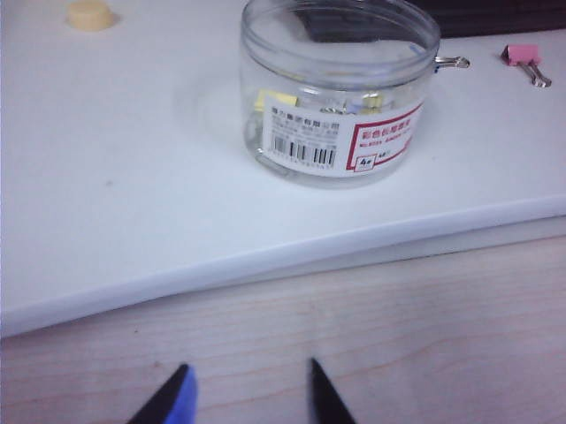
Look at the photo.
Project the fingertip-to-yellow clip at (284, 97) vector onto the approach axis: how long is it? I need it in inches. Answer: 5 in
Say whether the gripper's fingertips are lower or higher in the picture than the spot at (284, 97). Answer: lower
